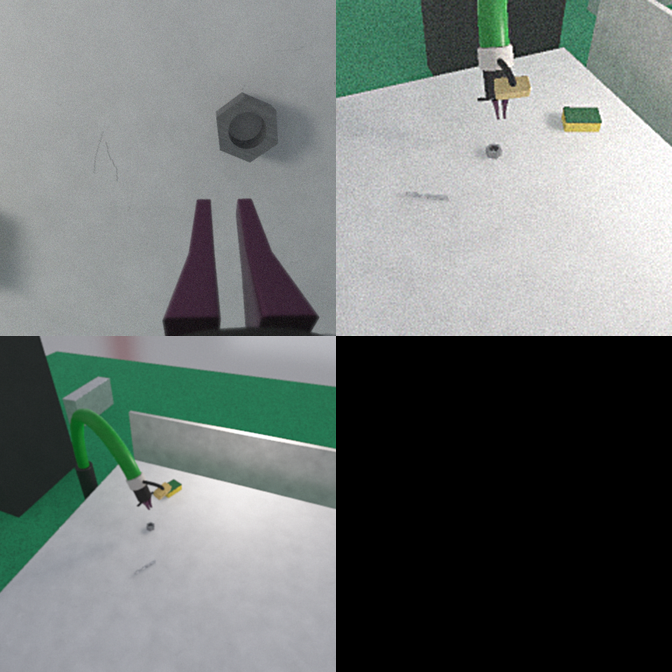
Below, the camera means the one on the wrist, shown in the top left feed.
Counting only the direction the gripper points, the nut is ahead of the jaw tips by 0.074 m.
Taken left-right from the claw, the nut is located 0.025 m to the right.
